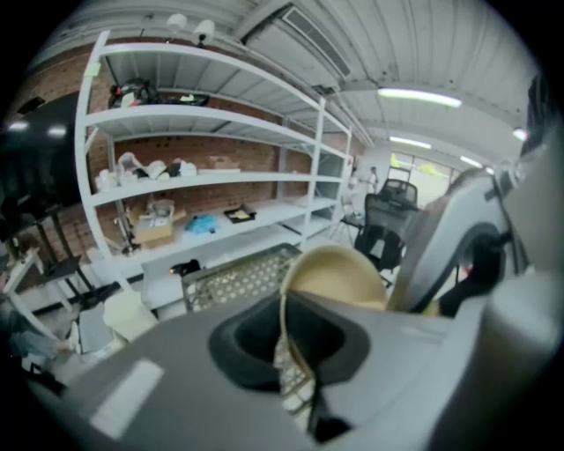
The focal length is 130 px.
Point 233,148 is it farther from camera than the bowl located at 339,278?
Yes.

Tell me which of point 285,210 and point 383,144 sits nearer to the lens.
Point 285,210.

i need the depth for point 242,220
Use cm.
Around 109.0 centimeters.

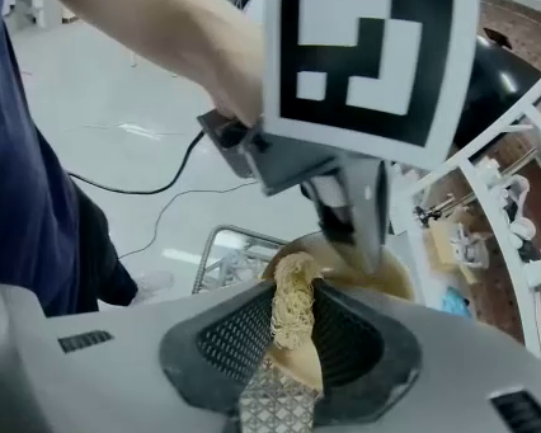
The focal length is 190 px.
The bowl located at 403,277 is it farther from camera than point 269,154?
Yes.

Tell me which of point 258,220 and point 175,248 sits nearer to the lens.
Point 175,248.

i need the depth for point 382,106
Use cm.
Around 4.8 centimeters.

